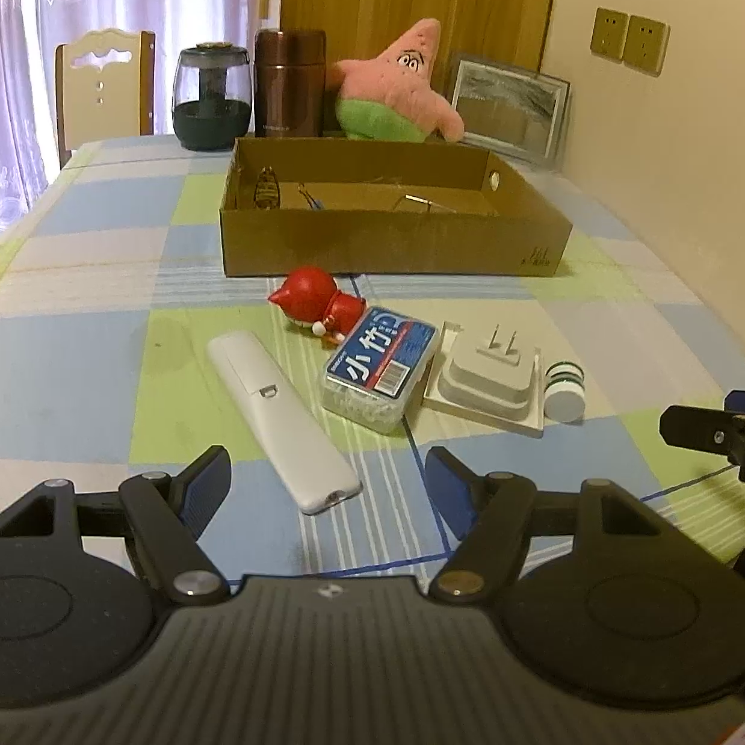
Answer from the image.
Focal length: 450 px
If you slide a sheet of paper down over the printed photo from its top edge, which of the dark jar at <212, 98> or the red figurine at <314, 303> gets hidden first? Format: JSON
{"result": "the dark jar"}
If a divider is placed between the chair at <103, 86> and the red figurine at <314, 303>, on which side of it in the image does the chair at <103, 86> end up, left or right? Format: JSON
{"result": "left"}
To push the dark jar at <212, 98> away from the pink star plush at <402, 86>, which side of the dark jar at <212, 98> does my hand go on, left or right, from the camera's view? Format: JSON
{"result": "right"}
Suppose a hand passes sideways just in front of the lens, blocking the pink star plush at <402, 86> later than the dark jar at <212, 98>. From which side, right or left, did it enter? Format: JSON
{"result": "left"}
